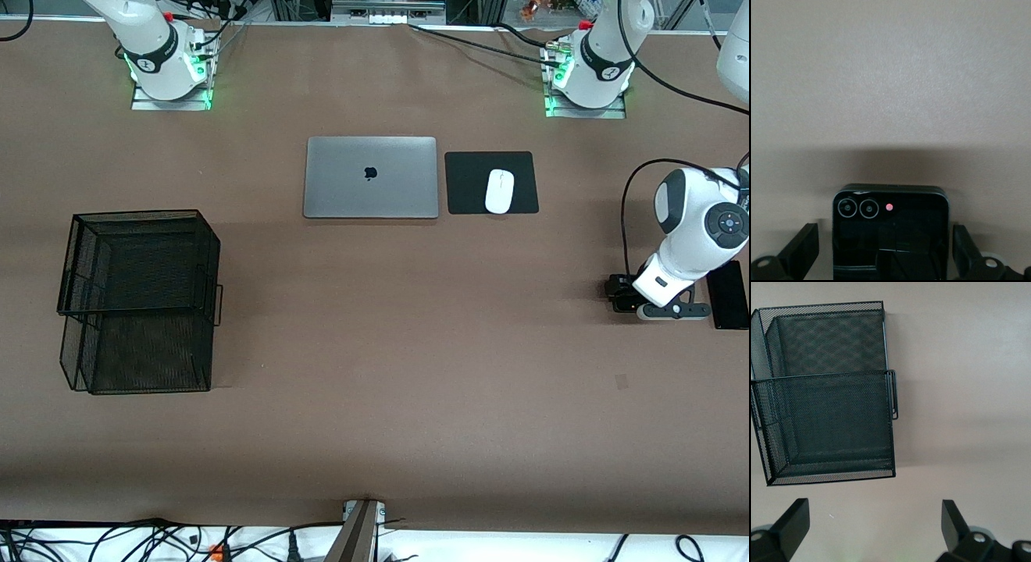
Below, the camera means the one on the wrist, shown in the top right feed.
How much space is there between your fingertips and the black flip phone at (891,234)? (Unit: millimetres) Measured at the fingertips, my distance to the black flip phone at (891,234) is 34 millimetres.
